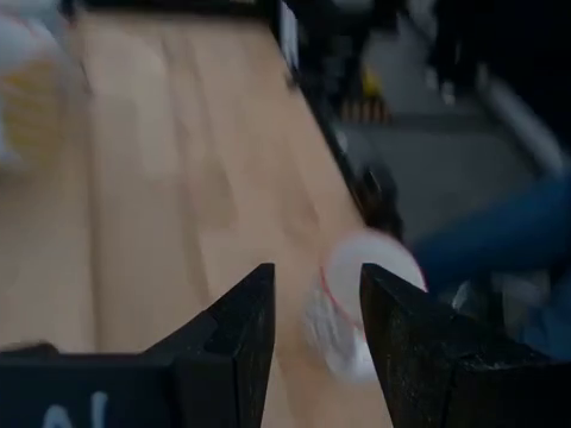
Is it the case that the spot at (313, 50) is closer to the camera than the spot at (425, 106)? True or false? true
Is it the case that the spot at (296, 102) is closer to the camera than the spot at (125, 167)? True or false? false
Is it the case that the spot at (13, 315) is closer to the camera than the spot at (282, 50)? True or false? true
Distance of the spot at (425, 106) relative to the spot at (282, 50)? Roughly is fine. 1.90 meters
What's the z-distance of the spot at (98, 225) from the camera? Roughly is fine. 0.38 meters
How far is the spot at (296, 102) away from the spot at (125, 167)? Roughly is fine. 0.27 meters
